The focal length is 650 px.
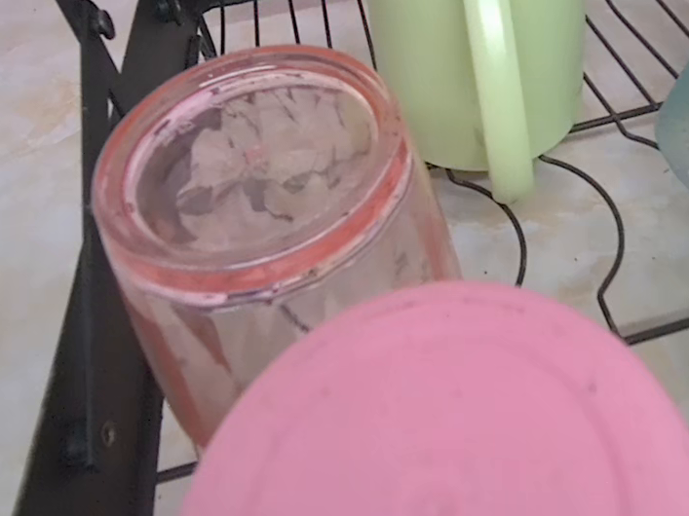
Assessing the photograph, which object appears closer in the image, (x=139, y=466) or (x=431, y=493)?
(x=431, y=493)

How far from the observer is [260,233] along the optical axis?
0.426ft

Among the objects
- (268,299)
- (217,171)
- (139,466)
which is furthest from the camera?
(139,466)

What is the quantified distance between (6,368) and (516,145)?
20.0 cm

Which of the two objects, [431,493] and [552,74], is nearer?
[431,493]

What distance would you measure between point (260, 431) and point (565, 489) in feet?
0.113

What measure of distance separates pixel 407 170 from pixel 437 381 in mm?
60

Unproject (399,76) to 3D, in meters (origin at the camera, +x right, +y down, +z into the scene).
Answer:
(0.020, -0.061, 0.228)

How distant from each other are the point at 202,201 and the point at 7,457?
15.2 centimetres

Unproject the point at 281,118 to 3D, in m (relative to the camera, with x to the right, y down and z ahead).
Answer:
(-0.013, -0.029, 0.145)

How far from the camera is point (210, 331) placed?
12.6 cm

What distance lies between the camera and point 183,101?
5.93 inches

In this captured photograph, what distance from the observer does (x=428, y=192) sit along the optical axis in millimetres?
141

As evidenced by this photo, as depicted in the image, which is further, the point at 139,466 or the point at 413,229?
the point at 139,466

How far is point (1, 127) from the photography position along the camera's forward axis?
14.40 inches

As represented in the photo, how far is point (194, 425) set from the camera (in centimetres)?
15.2

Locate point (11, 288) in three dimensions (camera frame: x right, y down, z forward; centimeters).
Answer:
(-12.8, 0.9, 29.5)

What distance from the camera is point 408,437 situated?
0.245 ft

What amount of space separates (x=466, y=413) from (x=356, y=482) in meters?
0.013

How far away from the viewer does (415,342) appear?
3.17 inches

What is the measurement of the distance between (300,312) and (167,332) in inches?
1.01

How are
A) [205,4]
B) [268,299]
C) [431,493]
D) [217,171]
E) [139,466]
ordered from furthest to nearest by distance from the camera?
[205,4]
[139,466]
[217,171]
[268,299]
[431,493]

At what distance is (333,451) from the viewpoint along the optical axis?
0.251 feet
